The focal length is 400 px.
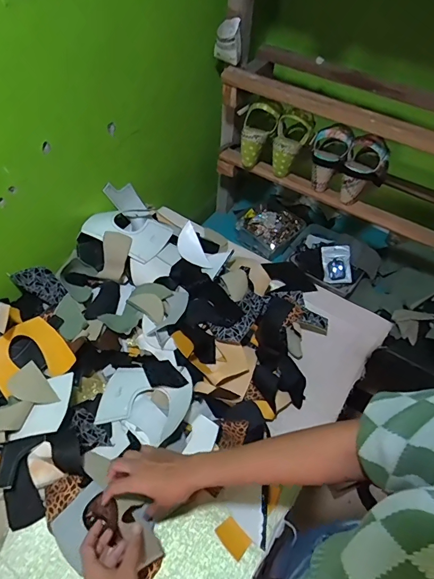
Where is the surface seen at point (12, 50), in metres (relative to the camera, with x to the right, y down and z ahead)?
(-0.280, -0.327, 0.538)

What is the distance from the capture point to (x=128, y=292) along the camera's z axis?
806 millimetres

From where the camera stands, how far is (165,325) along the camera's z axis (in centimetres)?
72.2

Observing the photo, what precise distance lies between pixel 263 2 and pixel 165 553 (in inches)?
52.46

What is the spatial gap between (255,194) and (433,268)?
587mm

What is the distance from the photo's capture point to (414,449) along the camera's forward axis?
0.33 metres

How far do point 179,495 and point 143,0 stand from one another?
32.10 inches

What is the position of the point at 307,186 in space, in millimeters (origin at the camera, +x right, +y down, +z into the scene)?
(212, -241, 932)

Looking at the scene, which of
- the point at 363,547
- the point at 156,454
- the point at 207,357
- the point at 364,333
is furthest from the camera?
the point at 364,333

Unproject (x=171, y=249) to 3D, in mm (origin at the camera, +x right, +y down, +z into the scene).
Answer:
(-94, -83, 812)

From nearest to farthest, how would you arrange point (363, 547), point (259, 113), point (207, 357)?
point (363, 547) → point (207, 357) → point (259, 113)

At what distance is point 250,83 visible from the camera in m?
0.84

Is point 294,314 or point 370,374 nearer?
point 294,314

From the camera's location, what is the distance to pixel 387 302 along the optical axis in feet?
3.31

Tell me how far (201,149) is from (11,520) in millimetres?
897

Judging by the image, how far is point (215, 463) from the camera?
506 mm

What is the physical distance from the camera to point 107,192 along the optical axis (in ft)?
2.74

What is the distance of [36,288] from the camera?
0.74 m

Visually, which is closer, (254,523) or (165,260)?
(254,523)

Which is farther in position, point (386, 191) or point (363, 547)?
point (386, 191)

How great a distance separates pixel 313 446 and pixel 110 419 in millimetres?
373

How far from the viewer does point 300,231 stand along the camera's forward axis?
3.632ft

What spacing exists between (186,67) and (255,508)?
2.912 feet
